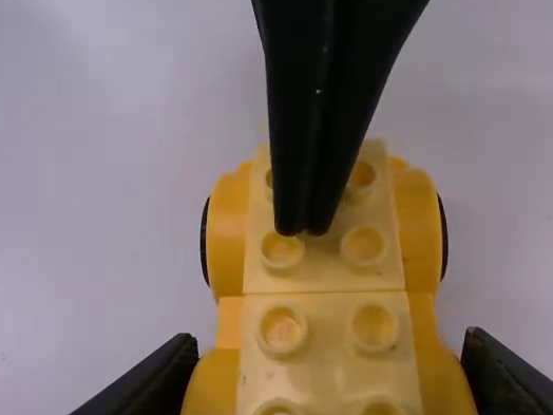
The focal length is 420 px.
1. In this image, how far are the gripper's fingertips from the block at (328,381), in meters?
I estimate 0.024 m.
